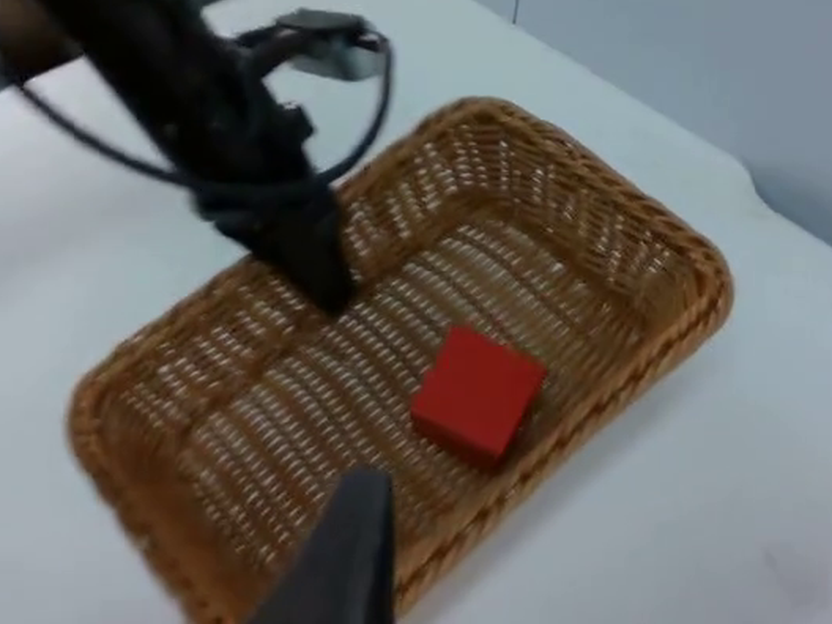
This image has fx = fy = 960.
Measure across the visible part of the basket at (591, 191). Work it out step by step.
Real span ≈ 35.2 cm
Edge pixels: (147, 563), (646, 195)
Apparent span = √((646 - 147)² + (563 - 195)²) = 620 px
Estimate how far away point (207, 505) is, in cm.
55.2
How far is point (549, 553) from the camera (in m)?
0.562
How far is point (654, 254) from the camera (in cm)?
58.7
